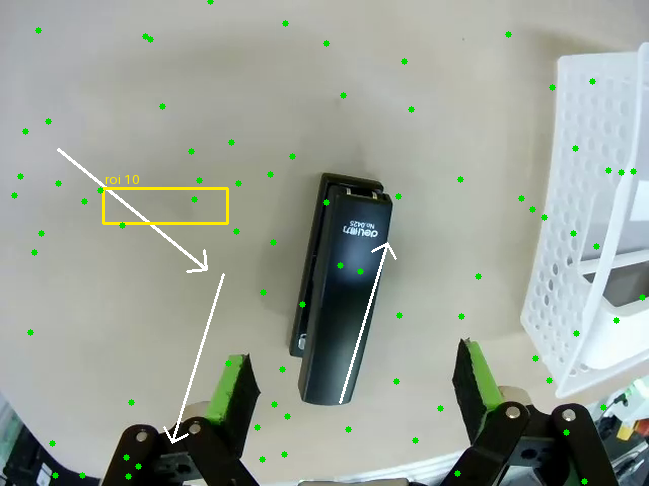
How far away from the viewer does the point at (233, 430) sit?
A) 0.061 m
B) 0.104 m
B
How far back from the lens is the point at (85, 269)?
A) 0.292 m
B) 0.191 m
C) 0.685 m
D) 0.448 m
B
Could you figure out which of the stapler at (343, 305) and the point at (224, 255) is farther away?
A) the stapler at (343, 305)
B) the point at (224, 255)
B
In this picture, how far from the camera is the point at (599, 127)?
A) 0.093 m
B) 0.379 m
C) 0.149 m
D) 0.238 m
C
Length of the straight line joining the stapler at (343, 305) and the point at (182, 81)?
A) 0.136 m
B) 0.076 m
A
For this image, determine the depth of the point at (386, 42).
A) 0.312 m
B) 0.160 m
B
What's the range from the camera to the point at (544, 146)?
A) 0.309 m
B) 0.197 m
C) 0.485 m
B
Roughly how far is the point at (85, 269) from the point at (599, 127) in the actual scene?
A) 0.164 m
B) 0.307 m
B
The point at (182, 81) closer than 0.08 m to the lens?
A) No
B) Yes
A
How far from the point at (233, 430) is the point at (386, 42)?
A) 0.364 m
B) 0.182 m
B
